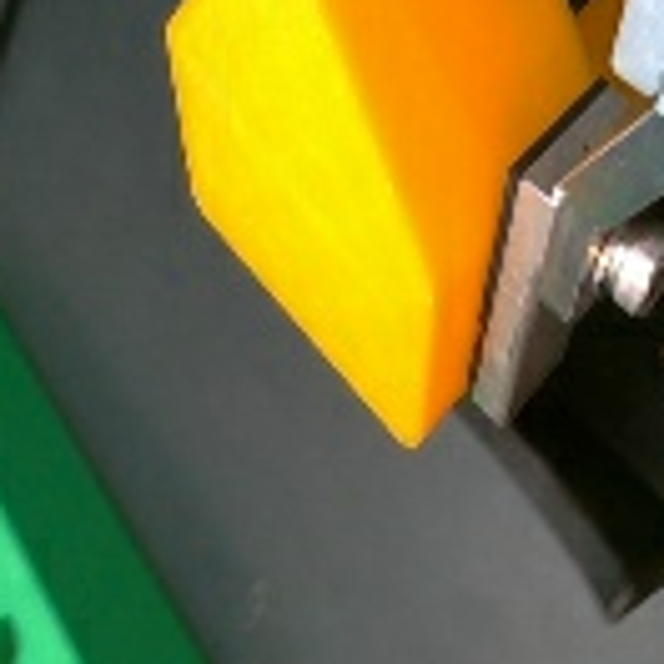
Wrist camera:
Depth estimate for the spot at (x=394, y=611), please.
It's 24.0 cm away.

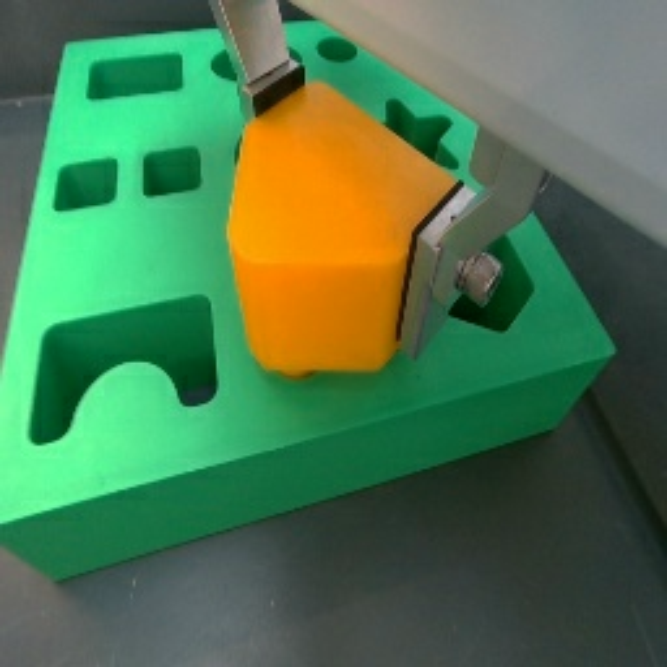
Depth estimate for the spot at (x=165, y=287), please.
It's 16.4 cm away.

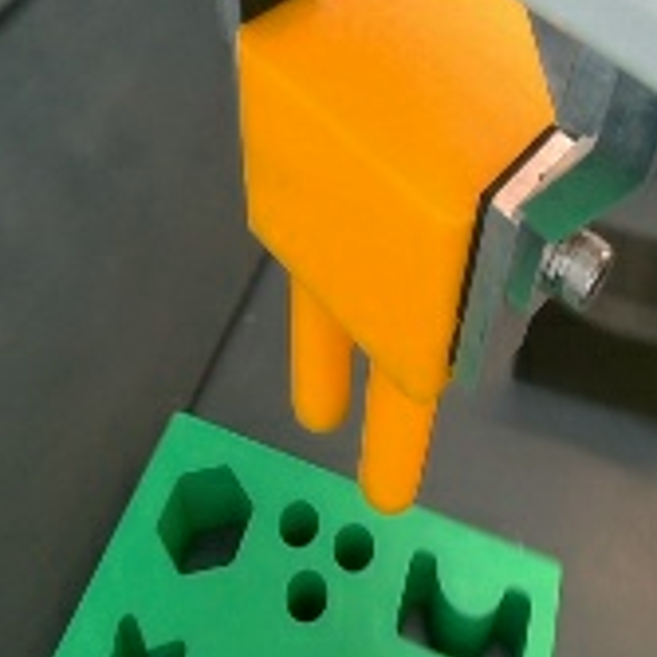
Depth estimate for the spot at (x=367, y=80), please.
It's 13.6 cm away.

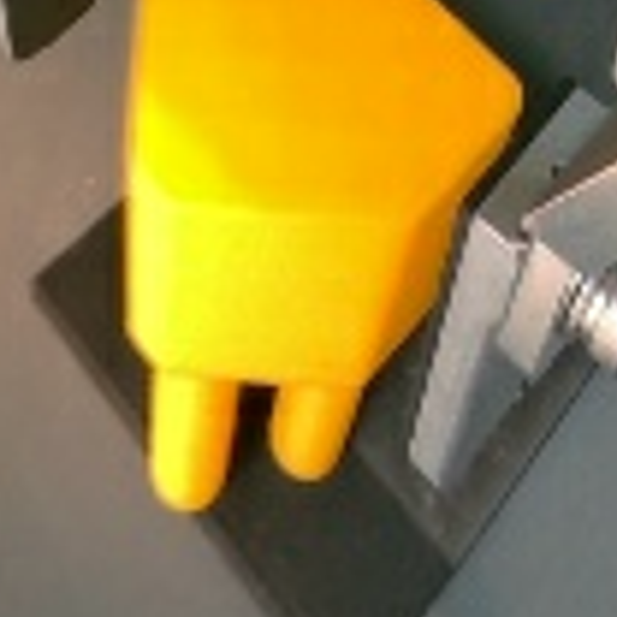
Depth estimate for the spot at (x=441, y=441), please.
It's 14.3 cm away.

